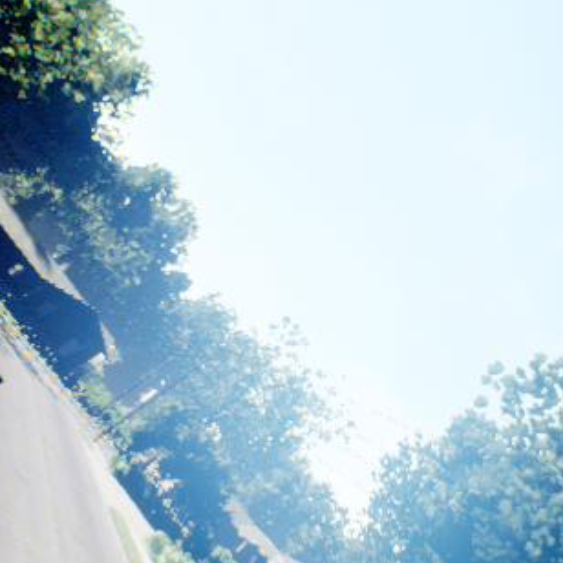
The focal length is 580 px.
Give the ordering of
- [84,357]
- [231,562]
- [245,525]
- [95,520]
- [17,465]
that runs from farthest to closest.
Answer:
1. [245,525]
2. [84,357]
3. [231,562]
4. [95,520]
5. [17,465]

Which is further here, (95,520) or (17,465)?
(95,520)

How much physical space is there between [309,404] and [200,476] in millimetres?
17079

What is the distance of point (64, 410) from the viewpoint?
42003mm

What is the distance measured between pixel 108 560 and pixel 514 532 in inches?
525

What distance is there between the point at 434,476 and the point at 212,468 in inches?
1028

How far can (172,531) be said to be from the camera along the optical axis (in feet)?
141

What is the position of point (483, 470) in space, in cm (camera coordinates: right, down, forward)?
(723, 672, 1949)

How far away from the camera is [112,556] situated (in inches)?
827

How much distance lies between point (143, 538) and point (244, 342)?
29.3m

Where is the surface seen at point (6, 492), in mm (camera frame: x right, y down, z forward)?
(-6634, 5288, 15362)

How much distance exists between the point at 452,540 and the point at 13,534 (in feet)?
45.5

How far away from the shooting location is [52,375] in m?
52.5

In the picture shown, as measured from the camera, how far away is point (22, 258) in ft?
228

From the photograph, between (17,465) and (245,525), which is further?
(245,525)

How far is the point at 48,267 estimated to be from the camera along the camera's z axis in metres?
72.0

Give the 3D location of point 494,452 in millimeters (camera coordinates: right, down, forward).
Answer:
(6242, 4975, 15968)

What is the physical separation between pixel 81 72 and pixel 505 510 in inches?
2014

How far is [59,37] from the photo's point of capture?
53.4m

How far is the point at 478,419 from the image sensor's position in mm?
16084

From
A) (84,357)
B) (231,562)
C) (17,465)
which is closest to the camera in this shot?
(17,465)

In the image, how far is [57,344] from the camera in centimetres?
7095

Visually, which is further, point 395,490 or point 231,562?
point 231,562
